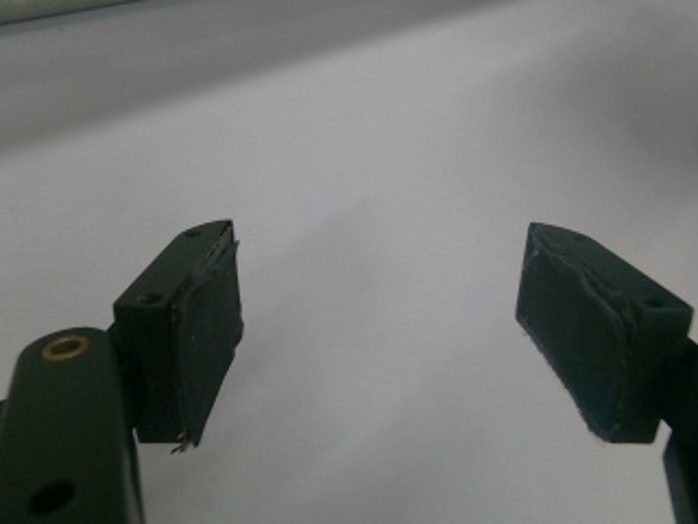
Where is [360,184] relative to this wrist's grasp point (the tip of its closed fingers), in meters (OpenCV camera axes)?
(-0.001, -0.025, 0.071)

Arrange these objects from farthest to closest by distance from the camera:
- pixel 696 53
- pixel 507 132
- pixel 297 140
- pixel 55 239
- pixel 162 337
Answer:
1. pixel 696 53
2. pixel 507 132
3. pixel 297 140
4. pixel 55 239
5. pixel 162 337

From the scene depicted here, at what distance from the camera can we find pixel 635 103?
0.912 ft

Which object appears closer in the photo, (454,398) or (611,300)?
(611,300)

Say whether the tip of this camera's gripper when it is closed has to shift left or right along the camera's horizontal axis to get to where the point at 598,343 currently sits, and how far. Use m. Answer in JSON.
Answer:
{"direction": "right", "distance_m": 0.037}

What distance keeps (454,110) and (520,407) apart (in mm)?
132

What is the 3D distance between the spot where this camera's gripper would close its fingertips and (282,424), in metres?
0.06

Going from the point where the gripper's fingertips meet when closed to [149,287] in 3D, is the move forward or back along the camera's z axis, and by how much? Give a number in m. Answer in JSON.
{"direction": "back", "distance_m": 0.031}

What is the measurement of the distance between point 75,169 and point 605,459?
0.658ft

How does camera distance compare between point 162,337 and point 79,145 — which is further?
point 79,145

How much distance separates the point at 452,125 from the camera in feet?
0.69

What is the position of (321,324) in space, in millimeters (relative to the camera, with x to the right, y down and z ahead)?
(-9, 20, 150)

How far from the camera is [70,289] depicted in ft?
0.42

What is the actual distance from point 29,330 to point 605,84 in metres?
0.30

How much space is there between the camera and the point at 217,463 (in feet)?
0.40

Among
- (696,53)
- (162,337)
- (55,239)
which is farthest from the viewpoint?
(696,53)

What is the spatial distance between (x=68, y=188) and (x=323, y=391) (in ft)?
0.32

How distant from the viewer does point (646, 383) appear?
0.07m

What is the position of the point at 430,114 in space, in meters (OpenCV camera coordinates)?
(0.036, -0.065, 0.210)

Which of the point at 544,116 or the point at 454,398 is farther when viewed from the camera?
the point at 544,116

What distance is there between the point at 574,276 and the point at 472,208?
0.11 m

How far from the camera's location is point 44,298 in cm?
12.5

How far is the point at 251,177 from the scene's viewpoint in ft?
0.54

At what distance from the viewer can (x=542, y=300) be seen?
0.321 ft

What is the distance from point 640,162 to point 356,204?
6.93 inches

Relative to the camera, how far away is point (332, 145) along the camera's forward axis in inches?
7.18

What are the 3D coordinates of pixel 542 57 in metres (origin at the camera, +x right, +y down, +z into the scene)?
(0.108, -0.114, 0.262)
